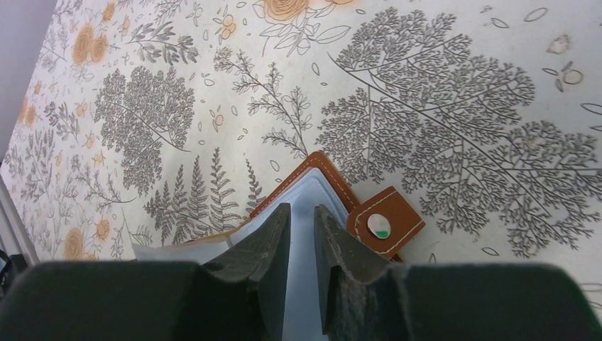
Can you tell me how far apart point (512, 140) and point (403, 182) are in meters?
0.045

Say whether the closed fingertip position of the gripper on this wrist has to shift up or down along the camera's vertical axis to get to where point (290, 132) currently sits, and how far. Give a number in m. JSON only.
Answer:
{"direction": "up", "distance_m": 0.042}

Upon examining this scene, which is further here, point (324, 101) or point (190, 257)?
point (190, 257)

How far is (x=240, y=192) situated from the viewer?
0.627 ft

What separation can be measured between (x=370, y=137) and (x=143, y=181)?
0.191m

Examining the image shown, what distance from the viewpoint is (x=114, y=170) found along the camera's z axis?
273mm

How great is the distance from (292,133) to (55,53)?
38.4 cm

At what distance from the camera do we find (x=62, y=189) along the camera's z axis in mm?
324

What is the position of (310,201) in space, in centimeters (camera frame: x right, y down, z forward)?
(0.3, 1.4, 15.9)

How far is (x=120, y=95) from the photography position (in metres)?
0.283

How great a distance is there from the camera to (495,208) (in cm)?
12.1

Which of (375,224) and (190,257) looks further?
(190,257)

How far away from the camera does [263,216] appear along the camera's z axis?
0.588ft

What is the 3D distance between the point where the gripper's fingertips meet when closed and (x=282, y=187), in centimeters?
2.9

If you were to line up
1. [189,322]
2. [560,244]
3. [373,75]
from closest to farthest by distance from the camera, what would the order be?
[189,322] → [560,244] → [373,75]

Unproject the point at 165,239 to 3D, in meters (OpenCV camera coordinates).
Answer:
(-0.102, 0.048, 0.225)

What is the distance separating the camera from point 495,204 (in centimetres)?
12.1

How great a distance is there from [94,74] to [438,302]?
1.261ft

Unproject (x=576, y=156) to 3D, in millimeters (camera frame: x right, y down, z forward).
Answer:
(99, -6, 110)

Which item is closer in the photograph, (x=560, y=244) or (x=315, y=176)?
(x=560, y=244)

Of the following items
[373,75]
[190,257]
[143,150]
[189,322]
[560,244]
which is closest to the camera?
[189,322]

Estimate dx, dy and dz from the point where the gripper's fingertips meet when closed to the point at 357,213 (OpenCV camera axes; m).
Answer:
(0.024, -0.001, -0.015)

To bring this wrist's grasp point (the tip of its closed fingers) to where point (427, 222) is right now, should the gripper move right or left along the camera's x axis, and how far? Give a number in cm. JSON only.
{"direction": "right", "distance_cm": 5.5}

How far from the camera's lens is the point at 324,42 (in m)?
0.172

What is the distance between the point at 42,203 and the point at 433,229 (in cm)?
41.4

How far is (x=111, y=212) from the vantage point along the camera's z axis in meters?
0.267

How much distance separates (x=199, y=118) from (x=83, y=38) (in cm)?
23.6
